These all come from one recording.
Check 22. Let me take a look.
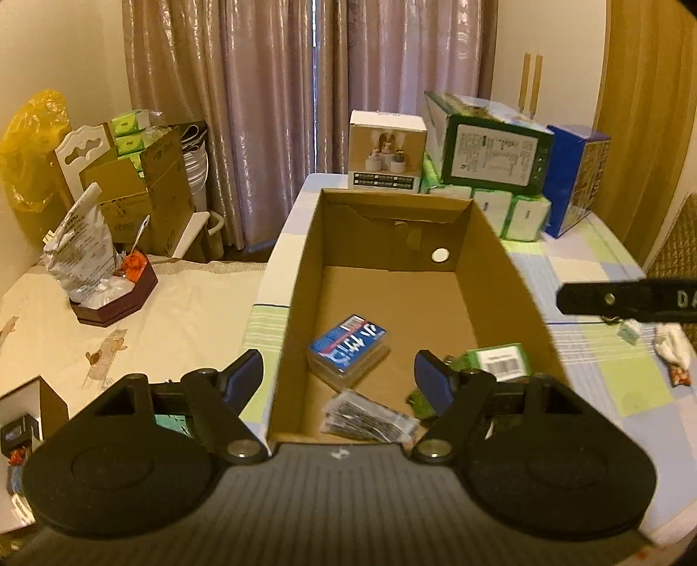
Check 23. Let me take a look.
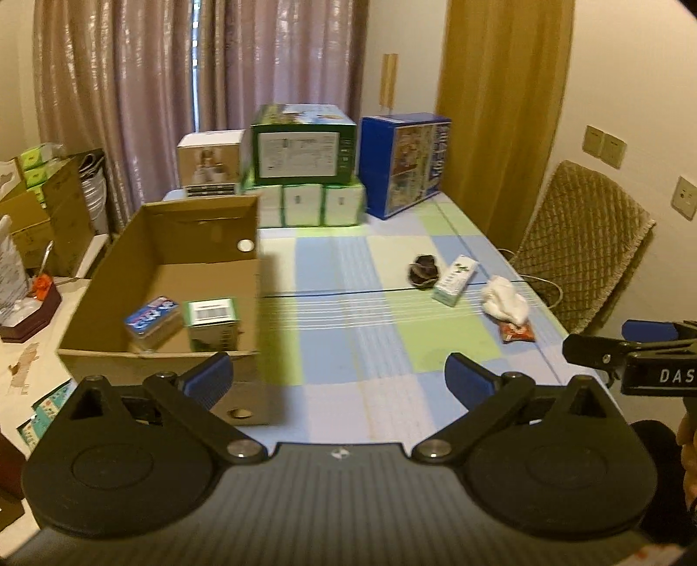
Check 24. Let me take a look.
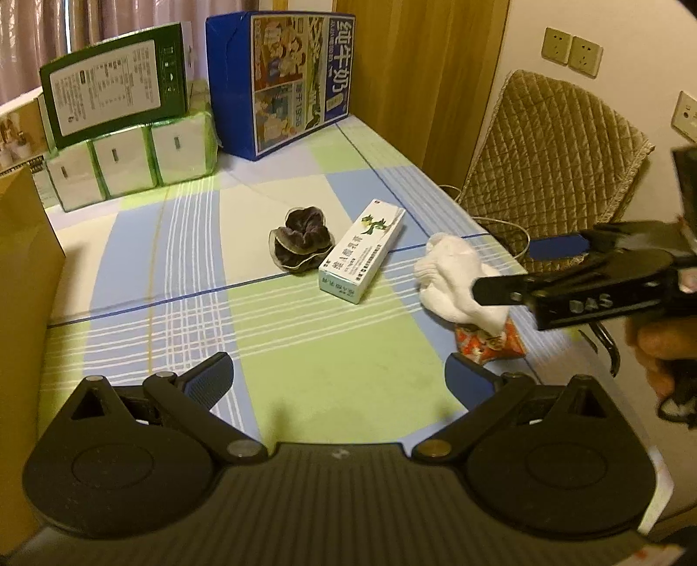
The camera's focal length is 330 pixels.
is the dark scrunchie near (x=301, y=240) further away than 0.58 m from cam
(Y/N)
N
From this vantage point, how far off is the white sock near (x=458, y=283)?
Around 0.246 m
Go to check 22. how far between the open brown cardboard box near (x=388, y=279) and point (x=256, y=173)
Around 1.338 m
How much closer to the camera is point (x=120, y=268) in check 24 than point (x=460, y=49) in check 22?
0.869 m
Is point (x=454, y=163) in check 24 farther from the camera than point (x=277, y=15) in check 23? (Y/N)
N
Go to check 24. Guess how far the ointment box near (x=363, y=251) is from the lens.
Around 0.292 m
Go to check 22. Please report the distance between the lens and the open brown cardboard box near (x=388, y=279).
Around 0.479 m
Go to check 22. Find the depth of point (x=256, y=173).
Around 1.597 m
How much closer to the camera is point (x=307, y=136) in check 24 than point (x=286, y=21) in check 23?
0.618 m
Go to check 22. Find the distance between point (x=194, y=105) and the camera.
Around 1.370 m
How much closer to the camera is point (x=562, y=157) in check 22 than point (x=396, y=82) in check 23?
0.528 m
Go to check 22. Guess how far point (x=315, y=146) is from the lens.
Around 1.510 m
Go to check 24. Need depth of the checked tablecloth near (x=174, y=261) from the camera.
Around 0.301 m
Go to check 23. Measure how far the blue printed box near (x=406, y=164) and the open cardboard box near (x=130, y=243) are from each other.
Around 0.587 m
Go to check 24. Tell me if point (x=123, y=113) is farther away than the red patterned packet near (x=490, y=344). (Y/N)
Y
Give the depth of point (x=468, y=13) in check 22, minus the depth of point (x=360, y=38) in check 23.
-0.247 m
